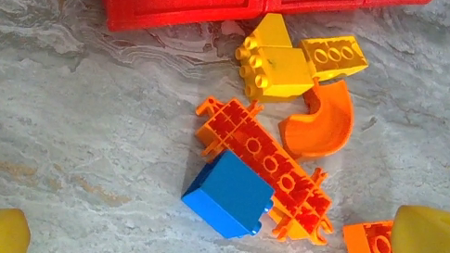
Q: If the arms must not cross, with one working from the image's left and the other from its right, which object goes to the right arm, the orange curve or the blue cube at (226,194)?
A: the orange curve
Q: Is 'go left' good advice for getting the gripper to the orange curve, judging by the camera view?
A: no
Q: If this photo were flipped upside down, would the blue cube at (226,194) appear above the orange curve?
A: yes
